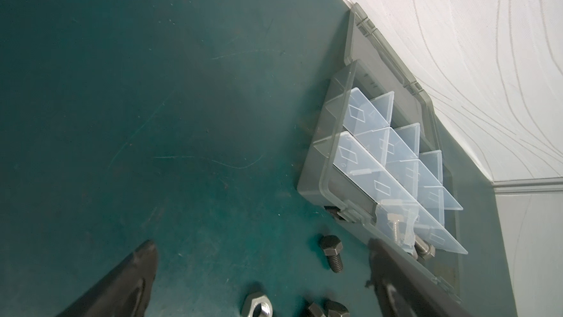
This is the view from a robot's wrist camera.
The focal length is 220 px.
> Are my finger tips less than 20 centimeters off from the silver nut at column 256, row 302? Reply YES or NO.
YES
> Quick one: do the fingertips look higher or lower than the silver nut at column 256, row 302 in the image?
higher
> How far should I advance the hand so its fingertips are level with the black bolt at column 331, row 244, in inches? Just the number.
3.8
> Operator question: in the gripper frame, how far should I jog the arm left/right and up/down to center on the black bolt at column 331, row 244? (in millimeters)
right 77; down 121
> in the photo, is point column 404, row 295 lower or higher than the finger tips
lower
